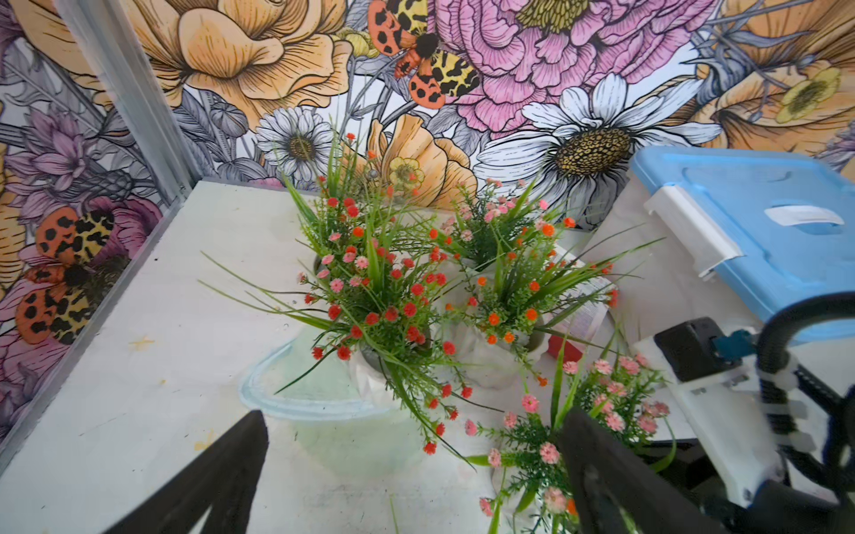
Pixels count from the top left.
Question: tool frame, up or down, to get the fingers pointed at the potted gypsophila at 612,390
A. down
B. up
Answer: A. down

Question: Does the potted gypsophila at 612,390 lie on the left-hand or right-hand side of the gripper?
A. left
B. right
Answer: B. right

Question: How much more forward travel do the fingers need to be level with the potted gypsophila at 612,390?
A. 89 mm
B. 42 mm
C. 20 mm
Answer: A. 89 mm

